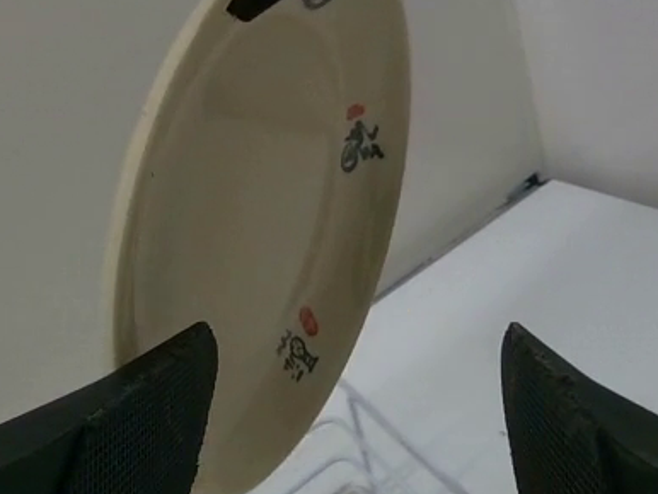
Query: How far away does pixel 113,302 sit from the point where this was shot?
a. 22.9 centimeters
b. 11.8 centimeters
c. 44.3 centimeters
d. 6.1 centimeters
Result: b. 11.8 centimeters
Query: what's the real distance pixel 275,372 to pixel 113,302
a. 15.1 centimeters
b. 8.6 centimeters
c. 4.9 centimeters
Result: b. 8.6 centimeters
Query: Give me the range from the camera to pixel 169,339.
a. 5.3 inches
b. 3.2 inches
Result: a. 5.3 inches
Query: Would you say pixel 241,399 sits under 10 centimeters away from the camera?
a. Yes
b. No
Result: b. No
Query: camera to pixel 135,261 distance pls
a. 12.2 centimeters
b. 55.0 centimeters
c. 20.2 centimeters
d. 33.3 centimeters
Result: a. 12.2 centimeters
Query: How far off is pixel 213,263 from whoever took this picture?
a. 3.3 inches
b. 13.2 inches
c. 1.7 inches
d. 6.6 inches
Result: d. 6.6 inches
